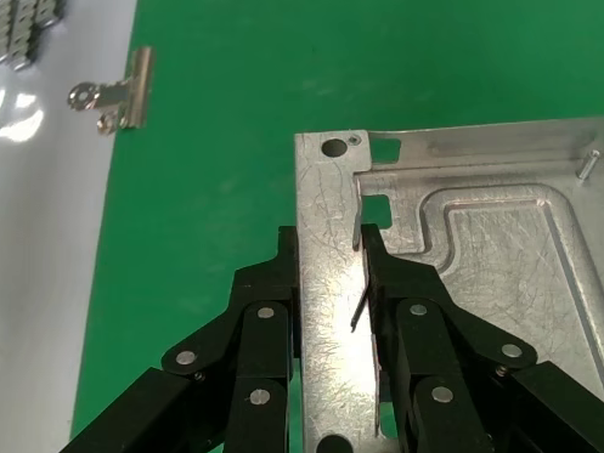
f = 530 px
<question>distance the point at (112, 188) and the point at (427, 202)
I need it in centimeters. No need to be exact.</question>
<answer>A string stretched from the point at (112, 188) to the point at (427, 202) would measure 22 centimeters.</answer>
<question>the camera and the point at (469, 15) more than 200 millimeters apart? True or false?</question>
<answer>true</answer>
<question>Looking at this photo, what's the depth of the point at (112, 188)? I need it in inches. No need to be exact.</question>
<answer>From the viewpoint of this photo, the point at (112, 188) is 13 inches away.</answer>
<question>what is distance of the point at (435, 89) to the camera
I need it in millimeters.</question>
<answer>The estimated depth of the point at (435, 89) from the camera is 296 millimeters.</answer>
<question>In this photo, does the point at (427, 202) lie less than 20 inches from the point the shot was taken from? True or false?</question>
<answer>true</answer>
